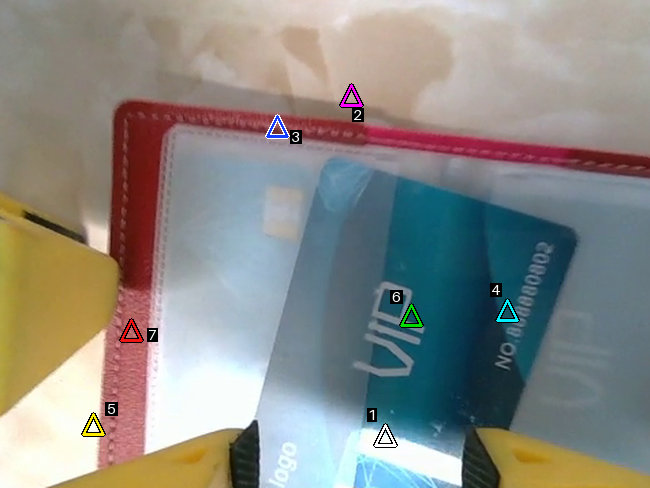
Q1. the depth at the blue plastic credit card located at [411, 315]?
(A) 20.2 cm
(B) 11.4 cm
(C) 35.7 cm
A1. (B)

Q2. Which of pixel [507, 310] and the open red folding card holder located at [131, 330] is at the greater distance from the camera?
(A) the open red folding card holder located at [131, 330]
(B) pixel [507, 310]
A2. (A)

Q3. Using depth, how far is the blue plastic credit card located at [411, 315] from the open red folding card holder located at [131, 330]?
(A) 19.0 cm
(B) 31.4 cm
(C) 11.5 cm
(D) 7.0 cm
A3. (D)

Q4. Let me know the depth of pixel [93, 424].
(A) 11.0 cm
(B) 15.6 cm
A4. (B)

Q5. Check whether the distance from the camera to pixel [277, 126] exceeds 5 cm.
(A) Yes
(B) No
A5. (A)

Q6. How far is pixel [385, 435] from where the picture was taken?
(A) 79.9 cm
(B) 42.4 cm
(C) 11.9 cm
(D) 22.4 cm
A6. (C)

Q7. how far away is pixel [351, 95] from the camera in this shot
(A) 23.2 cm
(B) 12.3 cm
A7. (B)

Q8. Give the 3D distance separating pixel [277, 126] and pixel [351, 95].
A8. 1.8 cm

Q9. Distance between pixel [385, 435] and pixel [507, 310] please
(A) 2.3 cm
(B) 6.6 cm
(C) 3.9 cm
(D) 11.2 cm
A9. (C)

